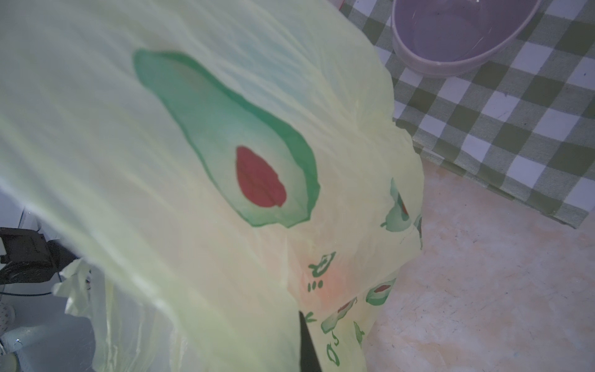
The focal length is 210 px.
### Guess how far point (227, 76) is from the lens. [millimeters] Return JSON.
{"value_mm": 69}

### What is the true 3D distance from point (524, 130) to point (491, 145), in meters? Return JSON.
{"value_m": 0.029}

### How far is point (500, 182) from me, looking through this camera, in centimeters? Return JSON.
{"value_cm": 21.4}

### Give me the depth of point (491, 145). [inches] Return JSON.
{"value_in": 8.8}

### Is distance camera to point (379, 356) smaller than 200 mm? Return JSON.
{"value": false}

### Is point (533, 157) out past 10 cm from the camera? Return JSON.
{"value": true}

